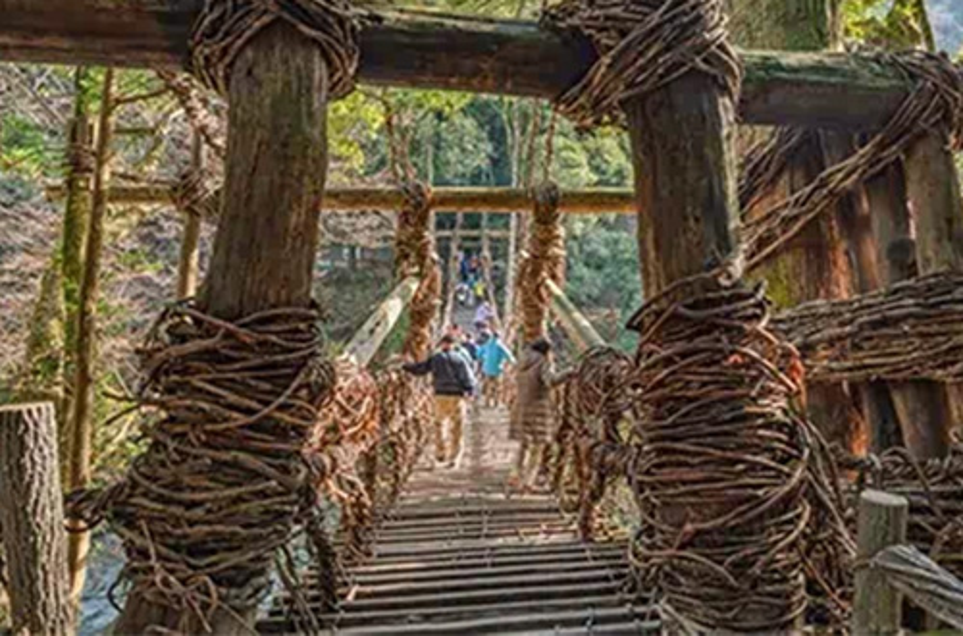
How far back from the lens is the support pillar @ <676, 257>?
~3.64 m
